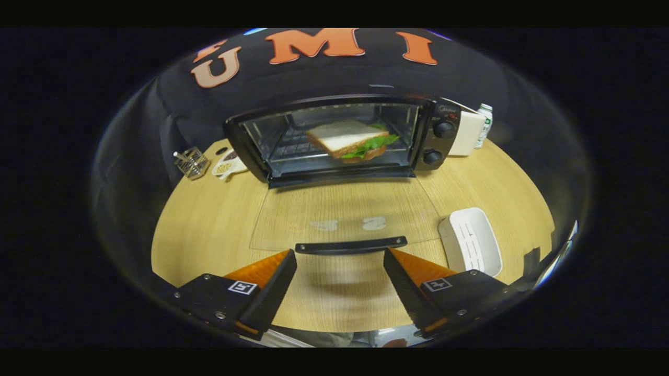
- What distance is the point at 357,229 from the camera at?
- That's 27.3 cm.
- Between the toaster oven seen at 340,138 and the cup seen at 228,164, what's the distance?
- I'd say 40.9 cm.
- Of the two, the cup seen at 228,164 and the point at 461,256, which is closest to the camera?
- That would be the point at 461,256.
